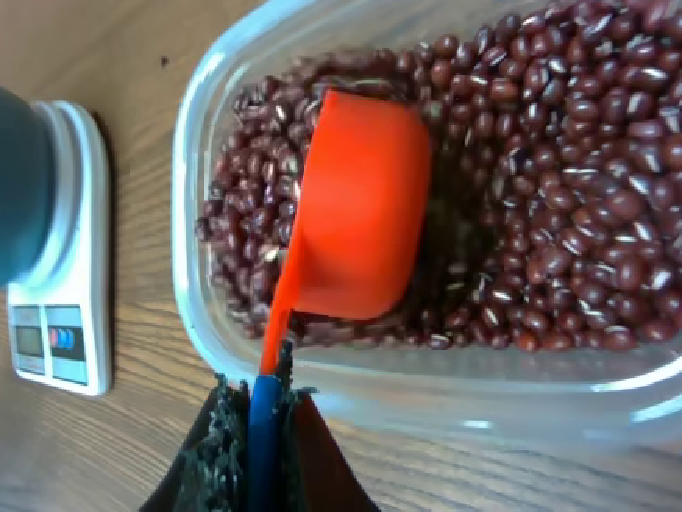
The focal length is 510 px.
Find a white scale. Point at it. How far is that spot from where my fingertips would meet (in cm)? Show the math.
Where the fingertips would meet: pixel (274, 414), depth ≈ 9.5 cm
White scale: pixel (58, 303), depth ≈ 36.9 cm
Ahead = object depth − fingertip depth = 36.9 − 9.5 = 27.4 cm
Right of the fingertips ≈ -15.8 cm
Down from the fingertips ≈ 2.0 cm
Distance = √(ahead² + right² + down²) = √(27.4² + (-15.8)² + 2.0²) = 31.7 cm
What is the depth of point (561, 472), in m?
0.154
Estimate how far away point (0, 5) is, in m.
0.616
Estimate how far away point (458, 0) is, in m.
0.132
